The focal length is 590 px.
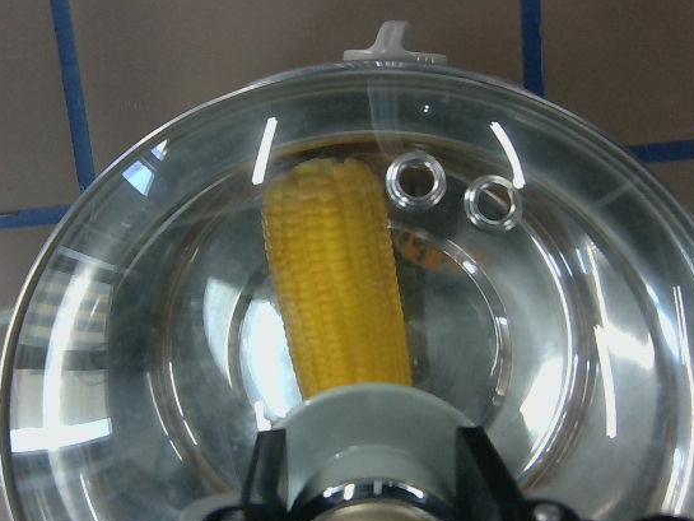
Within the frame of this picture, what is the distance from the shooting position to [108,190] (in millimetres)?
181

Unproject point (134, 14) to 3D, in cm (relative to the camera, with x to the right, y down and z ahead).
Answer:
(-11.0, -12.8, 29.8)

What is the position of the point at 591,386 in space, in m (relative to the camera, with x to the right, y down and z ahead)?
(0.099, 0.051, 0.244)

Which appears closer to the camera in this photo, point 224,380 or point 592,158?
point 592,158

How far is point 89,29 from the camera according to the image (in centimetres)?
30.0

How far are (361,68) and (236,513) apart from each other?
129 millimetres

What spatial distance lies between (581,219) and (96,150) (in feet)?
0.81

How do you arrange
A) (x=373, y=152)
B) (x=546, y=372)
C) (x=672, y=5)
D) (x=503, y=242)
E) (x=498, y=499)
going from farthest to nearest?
(x=672, y=5) > (x=546, y=372) > (x=503, y=242) > (x=373, y=152) > (x=498, y=499)

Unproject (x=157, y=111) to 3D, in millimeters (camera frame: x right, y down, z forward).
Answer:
(-101, -79, 307)

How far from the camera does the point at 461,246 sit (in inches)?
10.37

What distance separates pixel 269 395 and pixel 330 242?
0.11 metres

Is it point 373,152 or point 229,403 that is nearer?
point 373,152

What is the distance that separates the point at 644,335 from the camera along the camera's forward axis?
202mm

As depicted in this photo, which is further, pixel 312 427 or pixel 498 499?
pixel 312 427

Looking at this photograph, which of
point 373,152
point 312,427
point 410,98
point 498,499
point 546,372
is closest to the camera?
point 498,499

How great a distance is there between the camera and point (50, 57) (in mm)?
304

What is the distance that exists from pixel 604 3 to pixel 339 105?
0.18 metres

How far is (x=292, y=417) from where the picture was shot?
0.16 meters

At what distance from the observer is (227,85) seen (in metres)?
0.30

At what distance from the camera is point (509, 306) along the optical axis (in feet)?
0.89

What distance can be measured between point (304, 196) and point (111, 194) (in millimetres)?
69

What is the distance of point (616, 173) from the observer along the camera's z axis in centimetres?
17.3

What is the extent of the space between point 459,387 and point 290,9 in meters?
0.21
